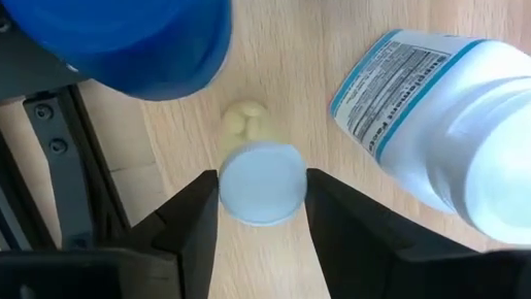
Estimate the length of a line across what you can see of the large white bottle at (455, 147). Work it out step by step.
True size ≈ 5.1 cm
Edge pixels: (426, 203), (509, 44)
Size in pixels = √((509 - 426)² + (203 - 44)²) = 179 px
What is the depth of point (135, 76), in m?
0.072
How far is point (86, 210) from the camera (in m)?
0.181
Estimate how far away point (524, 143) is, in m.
0.074
